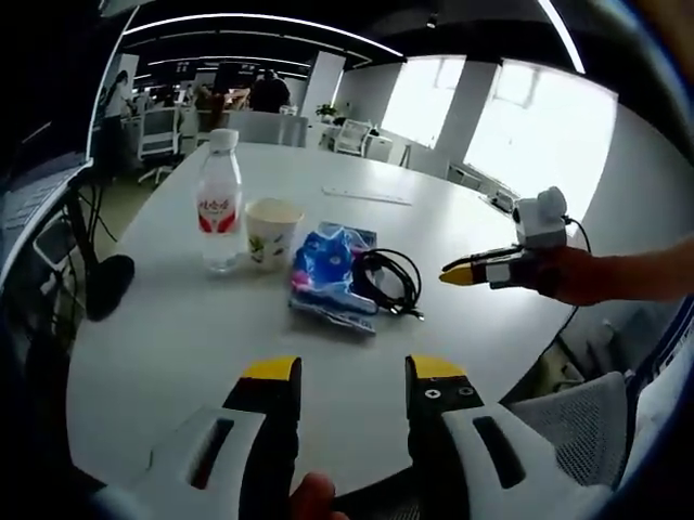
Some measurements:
Q1. depth check: point [472, 157] beyond point [267, 315]? (Y/N)
A1. Y

Q2. Tell me how far into the scene point [357, 367] sits, measured from the camera.
A2. 8.5 inches

Q3. How far apart, point to point, are point [281, 82] and point [472, 157]?
A3. 102.4 inches

